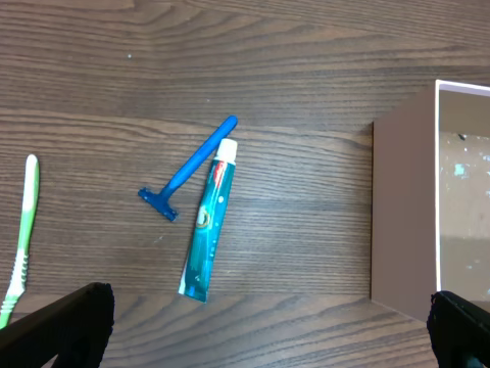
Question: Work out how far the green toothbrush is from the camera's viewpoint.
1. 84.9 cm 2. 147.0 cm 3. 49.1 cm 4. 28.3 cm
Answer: 4. 28.3 cm

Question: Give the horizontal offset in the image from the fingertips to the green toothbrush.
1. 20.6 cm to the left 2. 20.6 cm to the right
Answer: 1. 20.6 cm to the left

